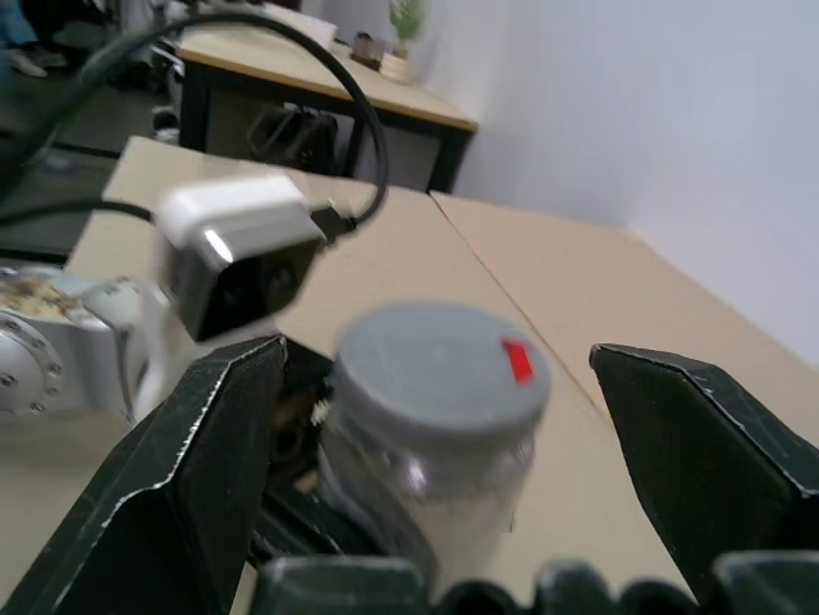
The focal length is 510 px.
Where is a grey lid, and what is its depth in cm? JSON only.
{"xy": [425, 378], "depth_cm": 10.5}
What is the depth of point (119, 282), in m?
0.22
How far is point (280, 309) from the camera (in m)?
0.17
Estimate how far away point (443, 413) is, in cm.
9.7
